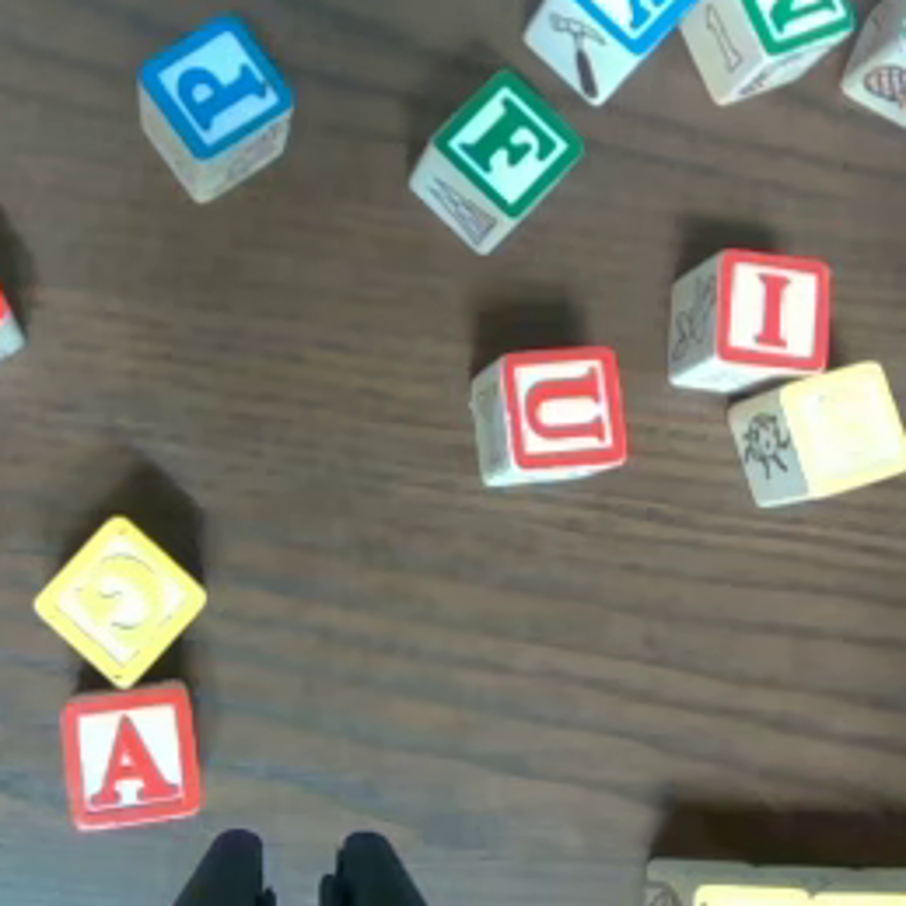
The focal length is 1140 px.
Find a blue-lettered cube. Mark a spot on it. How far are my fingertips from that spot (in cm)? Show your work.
Where the fingertips would meet: at (280, 896), depth ~ 9.5 cm
Blue-lettered cube: at (208, 89), depth ~ 28.1 cm
Forward = object depth - fingertip depth = 28.1 - 9.5 = 18.6 cm
Right of the fingertips ~ -2.0 cm
Down from the fingertips ~ -13.4 cm
Total distance = sqrt(forward**2 + right**2 + down**2) = sqrt(18.6**2 + (-2.0)**2 + (-13.4)**2) = 23.0 cm
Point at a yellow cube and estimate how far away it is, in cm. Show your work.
Pixel: (124, 599)
Edges: (74, 559), (170, 646)
Apparent size = sqrt((170 - 74)**2 + (646 - 559)**2) = 130 px
True size ~ 3.0 cm
Depth = focal length * true size / apparent size = 1140 * 3.0 / 130 = 26.3 cm
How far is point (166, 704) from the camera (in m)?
0.266
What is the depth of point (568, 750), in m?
0.305
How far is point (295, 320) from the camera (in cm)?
30.9
